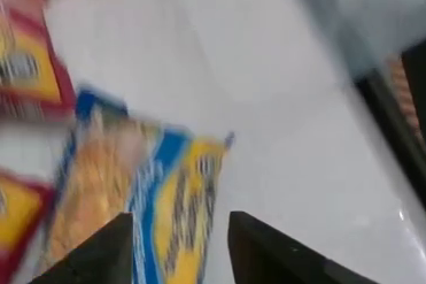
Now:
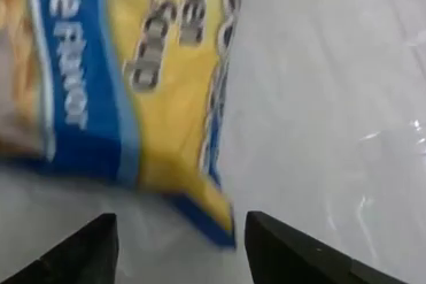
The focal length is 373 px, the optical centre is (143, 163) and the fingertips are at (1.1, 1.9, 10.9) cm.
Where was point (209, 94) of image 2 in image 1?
[197, 272]
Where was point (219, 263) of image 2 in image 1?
out of view
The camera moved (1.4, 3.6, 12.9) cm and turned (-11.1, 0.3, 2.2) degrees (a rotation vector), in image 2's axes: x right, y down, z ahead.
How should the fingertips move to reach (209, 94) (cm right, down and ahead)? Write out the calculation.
Same point in image 1: (197, 272)
Lens distortion: small
Without the rotation = (197, 272) rotated by (11.1, -0.3, -2.2) degrees = (196, 195)
Disparity in y = 195 - 94 = 101 px
Pixels from centre = 195 - 163 = 32 px
Depth = (focal length · move down - pixels from centre · move ahead) / disparity = (373 · 3.6 - 32 · 12.9) / 101 = (1342.8 - 412.8) / 101 = 930 / 101 = 9.2 cm
Right of the camera = (x - centre x) · depth / focal length = (209 - 143) · 9.2 / 373 = 1.6 cm
Down from the camera = (y - centre y) · depth / focal length = (94 - 163) · 9.2 / 373 = -1.7 cm
Offset = (right, down, depth) - fingertips = (1.6, -1.7, 9.2) - (1.1, 1.9, 10.9) = (0.5, -3.6, -1.7) cm
Between the fingers? no
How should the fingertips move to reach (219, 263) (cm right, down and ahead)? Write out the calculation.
Same point in image 1: out of view, so can't triangulate
Depth by eye ≈ 11.4 cm
Right of the camera = (x - centre x) · depth / focal length = (219 - 143) · 11.4 / 373 = 2.3 cm
Down from the camera = (y - centre y) · depth / focal length = (263 - 163) · 11.4 / 373 = 3.1 cm
Offset = (right, down, depth) - fingertips = (2.3, 3.1, 11.4) - (1.1, 1.9, 10.9) = (1.2, 1.2, 0.5) cm
Between the fingers? maybe
